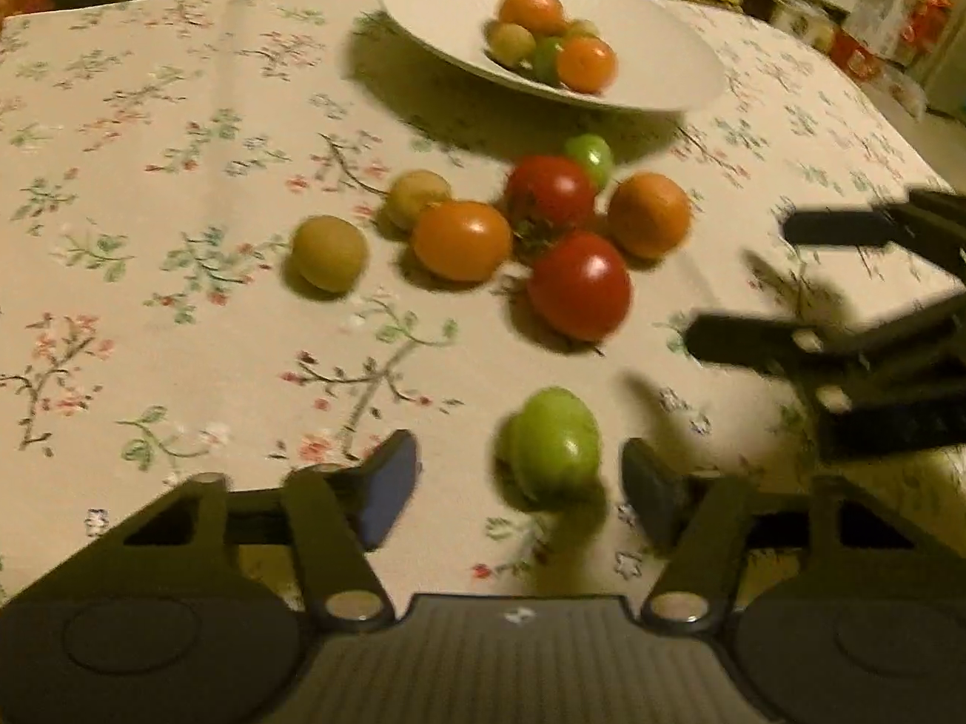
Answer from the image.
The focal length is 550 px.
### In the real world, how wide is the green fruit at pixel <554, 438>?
0.028 m

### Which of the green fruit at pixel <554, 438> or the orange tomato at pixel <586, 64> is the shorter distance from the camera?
The green fruit

